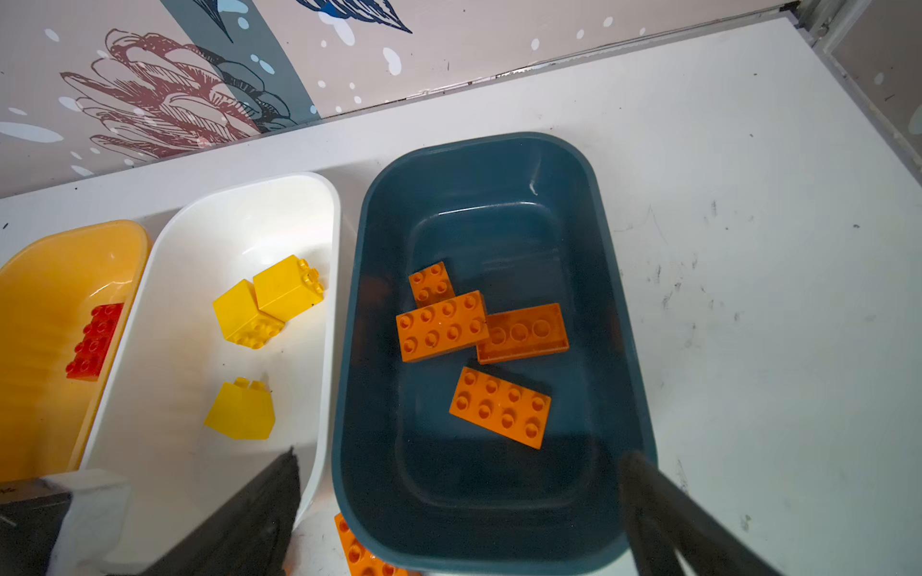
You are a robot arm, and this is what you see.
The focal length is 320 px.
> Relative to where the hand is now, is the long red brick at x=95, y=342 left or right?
Hmm, left.
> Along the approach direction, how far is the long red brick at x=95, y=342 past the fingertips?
About 6.6 inches, forward only.
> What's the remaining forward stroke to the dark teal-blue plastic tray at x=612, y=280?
Approx. 4.1 inches.
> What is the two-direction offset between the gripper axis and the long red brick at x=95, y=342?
Move the gripper 12.7 inches left and 3.2 inches down.
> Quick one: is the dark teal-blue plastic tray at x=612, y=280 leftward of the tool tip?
Nope
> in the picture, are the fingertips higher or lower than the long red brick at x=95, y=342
The fingertips are lower in the picture.
